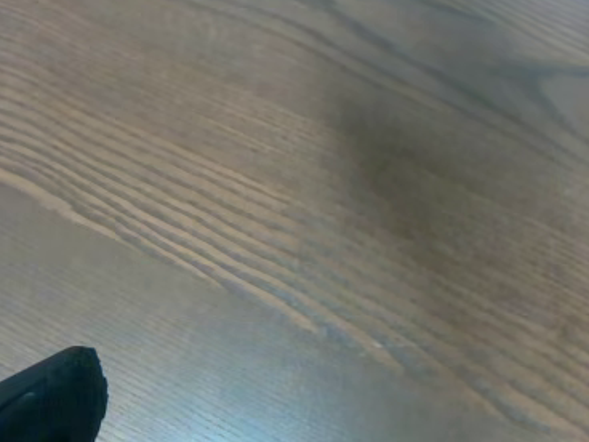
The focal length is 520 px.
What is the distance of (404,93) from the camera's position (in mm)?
404

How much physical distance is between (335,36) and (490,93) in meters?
0.135

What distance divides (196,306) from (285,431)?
0.103m

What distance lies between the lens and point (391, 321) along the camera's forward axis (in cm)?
36.4

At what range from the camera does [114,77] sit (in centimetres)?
41.8

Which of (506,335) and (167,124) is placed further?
(167,124)

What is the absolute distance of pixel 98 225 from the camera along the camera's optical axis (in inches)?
15.37

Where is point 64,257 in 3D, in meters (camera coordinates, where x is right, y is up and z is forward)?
(-0.160, -0.025, 0.386)

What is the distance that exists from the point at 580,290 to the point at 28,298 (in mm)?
391

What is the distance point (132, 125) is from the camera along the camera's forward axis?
408 millimetres

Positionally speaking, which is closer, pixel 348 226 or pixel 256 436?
pixel 256 436

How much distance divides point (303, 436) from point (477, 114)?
0.270 metres

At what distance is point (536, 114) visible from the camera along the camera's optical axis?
395 mm

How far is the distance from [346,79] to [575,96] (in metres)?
0.188

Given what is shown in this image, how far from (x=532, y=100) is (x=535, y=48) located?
0.159 feet

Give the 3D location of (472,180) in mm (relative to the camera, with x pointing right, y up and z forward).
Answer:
(137, 31, 385)

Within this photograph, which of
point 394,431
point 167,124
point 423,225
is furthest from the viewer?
point 167,124

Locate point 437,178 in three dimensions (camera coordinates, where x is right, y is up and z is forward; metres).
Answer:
(0.110, 0.032, 0.387)

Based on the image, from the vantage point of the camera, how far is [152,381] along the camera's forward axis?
1.192 ft

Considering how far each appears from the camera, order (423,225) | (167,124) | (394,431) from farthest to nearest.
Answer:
(167,124) > (423,225) > (394,431)

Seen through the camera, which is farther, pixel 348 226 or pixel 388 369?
pixel 348 226

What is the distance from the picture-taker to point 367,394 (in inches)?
13.93

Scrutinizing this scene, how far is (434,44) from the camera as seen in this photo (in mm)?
414
